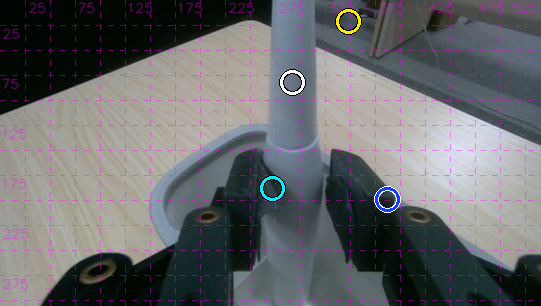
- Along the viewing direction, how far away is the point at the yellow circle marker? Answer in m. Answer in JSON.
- {"estimate_m": 2.032}
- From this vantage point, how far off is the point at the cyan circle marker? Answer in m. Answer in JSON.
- {"estimate_m": 0.087}
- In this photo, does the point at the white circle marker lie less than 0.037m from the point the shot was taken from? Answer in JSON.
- {"estimate": false}
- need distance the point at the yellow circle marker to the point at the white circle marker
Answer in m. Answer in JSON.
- {"estimate_m": 2.252}
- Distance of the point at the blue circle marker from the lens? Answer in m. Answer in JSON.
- {"estimate_m": 0.071}
